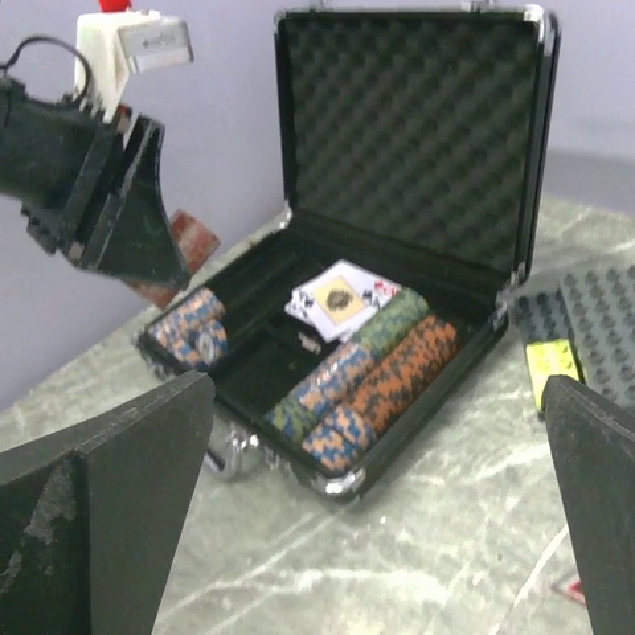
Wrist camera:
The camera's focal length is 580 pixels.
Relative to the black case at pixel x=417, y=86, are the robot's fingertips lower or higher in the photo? lower
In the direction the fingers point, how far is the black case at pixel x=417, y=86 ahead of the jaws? approx. 373 mm
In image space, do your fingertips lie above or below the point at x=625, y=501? above
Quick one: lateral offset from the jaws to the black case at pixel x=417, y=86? 20 mm right
